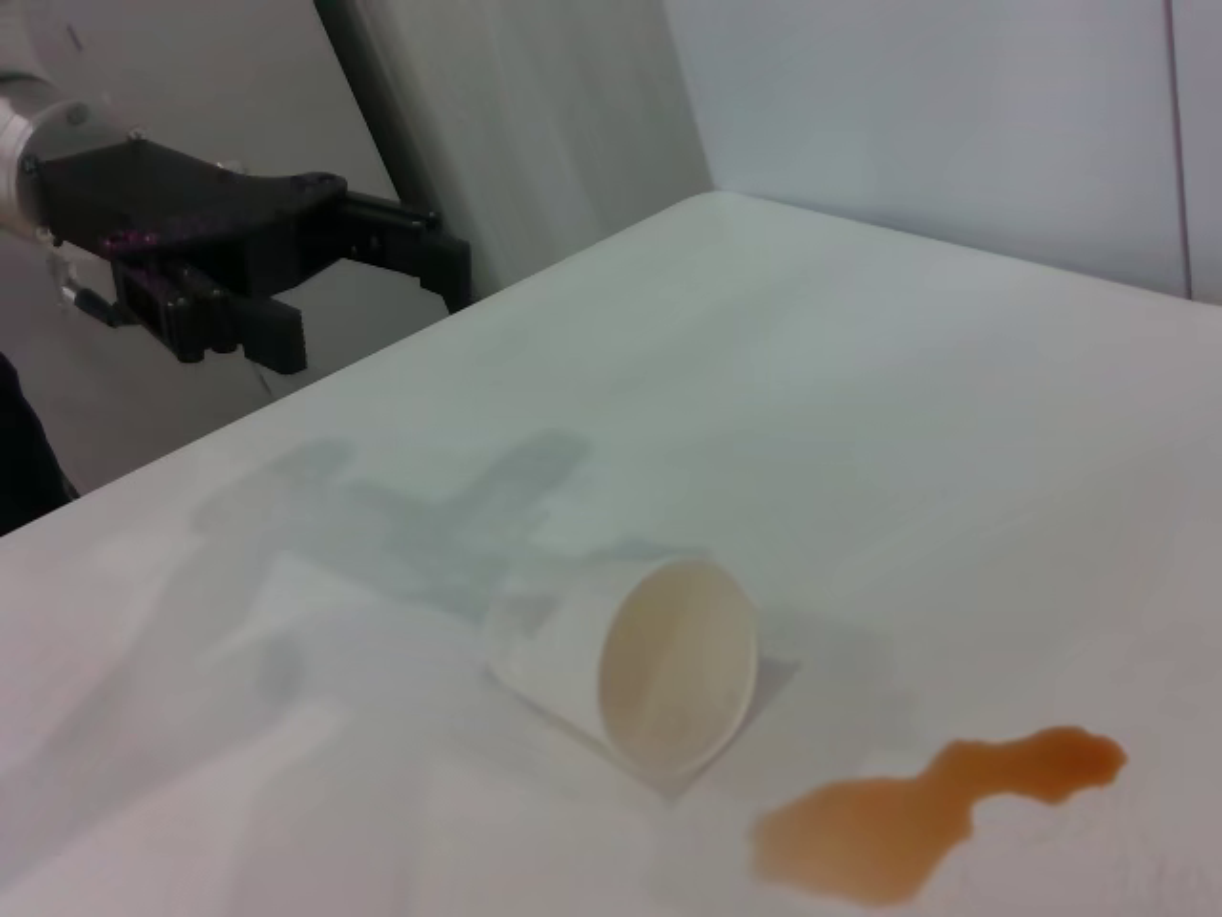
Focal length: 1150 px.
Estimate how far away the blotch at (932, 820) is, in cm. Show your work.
Actual span ≈ 11.7 cm
Opposite edges: (763, 878), (1125, 755)
Span in pixels = sqrt((1125 - 763)^2 + (878 - 755)^2) = 382 px
Distance = focal length * actual span / span in pixels = 1150 * 11.7 / 382 = 35.2 cm
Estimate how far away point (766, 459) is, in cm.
56.4
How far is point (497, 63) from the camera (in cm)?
139.1
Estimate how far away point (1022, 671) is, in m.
0.400
